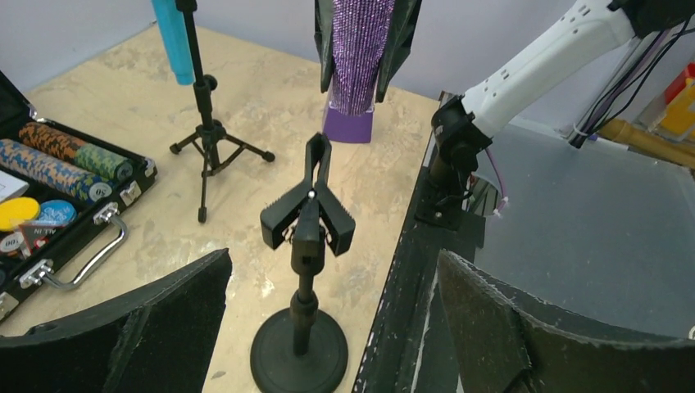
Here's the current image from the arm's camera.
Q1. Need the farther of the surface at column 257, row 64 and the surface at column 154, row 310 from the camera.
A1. surface at column 257, row 64

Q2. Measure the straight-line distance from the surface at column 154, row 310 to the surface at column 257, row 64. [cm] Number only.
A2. 79.3

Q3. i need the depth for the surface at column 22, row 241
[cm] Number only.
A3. 41.8

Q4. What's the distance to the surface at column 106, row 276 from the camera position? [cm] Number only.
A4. 42.9

